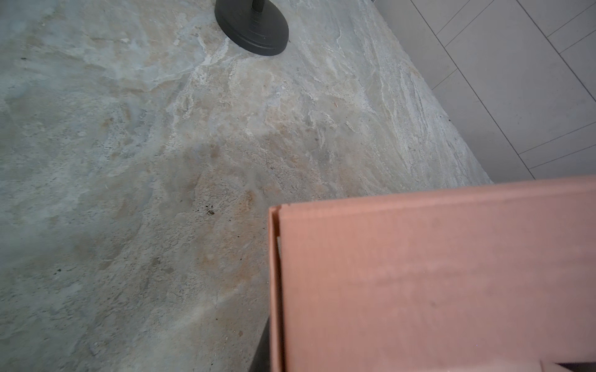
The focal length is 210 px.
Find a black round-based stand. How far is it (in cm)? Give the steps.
Pixel: (253, 24)
Endpoints: (221, 27), (288, 27)
Span in the image = 288 - 221 = 67 px
Actual span: about 10.7 cm
Depth = focal length * actual span / span in the image = 210 * 10.7 / 67 = 33.5 cm
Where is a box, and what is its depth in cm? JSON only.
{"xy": [444, 279], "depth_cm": 5.0}
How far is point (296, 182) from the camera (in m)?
0.265
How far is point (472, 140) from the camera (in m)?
0.535
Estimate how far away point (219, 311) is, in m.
0.186
